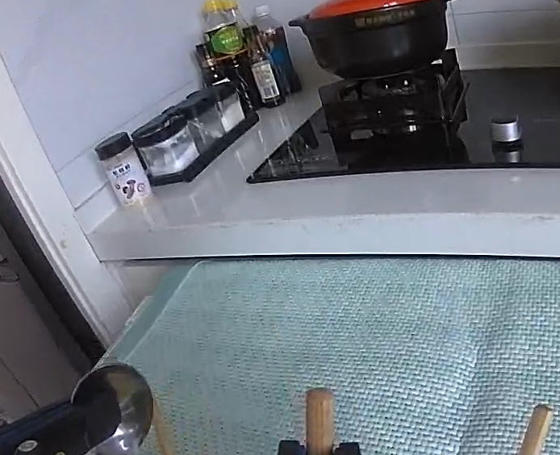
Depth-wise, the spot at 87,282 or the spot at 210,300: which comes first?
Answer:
the spot at 210,300
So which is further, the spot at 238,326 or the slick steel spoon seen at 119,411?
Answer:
the spot at 238,326
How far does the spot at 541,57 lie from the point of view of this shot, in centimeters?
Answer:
80.8 centimetres
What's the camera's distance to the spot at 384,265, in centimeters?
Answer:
50.5 centimetres
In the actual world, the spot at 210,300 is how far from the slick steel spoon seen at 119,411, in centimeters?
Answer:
37.6 centimetres
